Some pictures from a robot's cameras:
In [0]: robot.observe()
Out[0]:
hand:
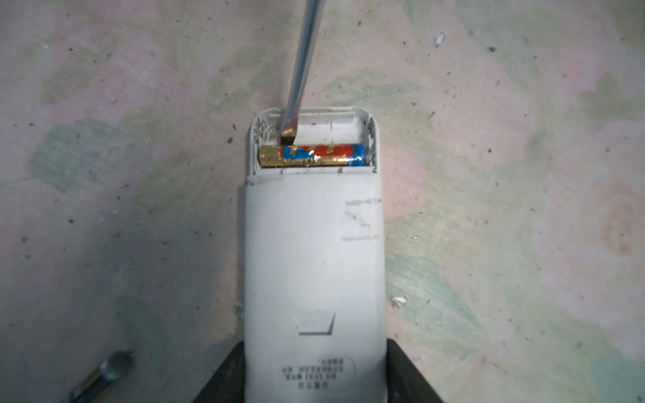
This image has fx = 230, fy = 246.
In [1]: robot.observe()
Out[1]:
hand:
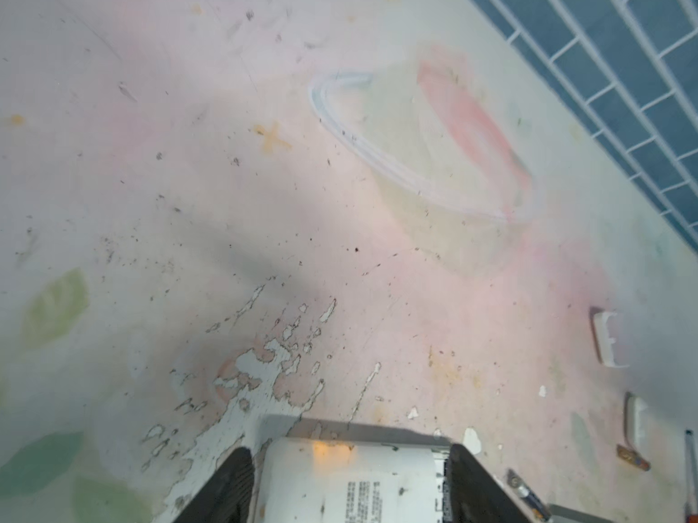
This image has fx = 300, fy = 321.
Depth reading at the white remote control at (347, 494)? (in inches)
5.5
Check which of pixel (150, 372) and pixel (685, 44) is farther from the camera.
pixel (685, 44)
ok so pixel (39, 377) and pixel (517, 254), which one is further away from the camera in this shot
pixel (517, 254)
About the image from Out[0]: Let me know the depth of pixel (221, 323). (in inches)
3.9
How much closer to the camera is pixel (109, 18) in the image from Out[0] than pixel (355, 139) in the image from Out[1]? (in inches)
4.9
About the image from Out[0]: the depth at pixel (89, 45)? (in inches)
4.2
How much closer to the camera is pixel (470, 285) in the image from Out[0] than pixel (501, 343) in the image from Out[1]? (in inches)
6.0
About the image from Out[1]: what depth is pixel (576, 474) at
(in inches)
10.0
